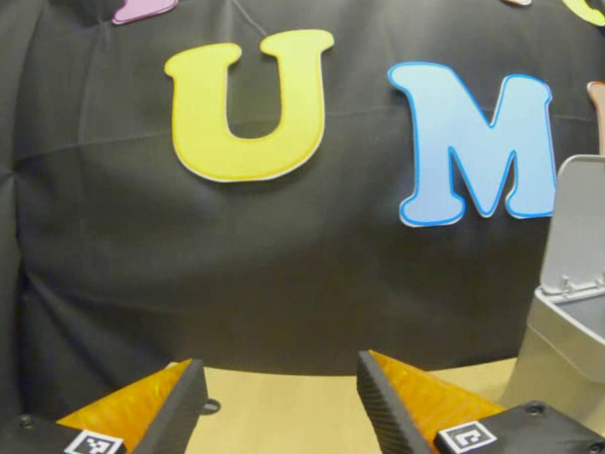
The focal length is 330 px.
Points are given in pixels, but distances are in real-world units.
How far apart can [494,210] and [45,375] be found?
1318mm

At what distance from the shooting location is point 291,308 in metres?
0.629

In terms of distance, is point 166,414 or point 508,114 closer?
point 166,414

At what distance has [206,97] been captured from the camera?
1.944 feet

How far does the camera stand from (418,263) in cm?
59.8

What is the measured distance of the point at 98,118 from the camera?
61.4 centimetres

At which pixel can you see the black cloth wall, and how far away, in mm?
(253, 270), 623 mm

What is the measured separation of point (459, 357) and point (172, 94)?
3.002 feet

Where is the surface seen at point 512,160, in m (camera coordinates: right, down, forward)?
(0.437, -0.150, 0.557)

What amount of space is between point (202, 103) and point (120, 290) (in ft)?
1.662

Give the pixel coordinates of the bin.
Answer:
(594,343)

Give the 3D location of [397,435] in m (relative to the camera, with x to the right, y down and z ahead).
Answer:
(0.033, 0.077, 0.083)

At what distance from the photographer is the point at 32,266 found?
66.7 centimetres

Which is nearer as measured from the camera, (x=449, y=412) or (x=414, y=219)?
(x=449, y=412)

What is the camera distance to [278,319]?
25.01 inches

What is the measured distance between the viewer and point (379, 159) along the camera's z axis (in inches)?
22.91

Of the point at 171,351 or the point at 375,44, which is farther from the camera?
the point at 171,351

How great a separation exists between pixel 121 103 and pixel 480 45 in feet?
2.745

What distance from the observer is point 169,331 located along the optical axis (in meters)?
0.658
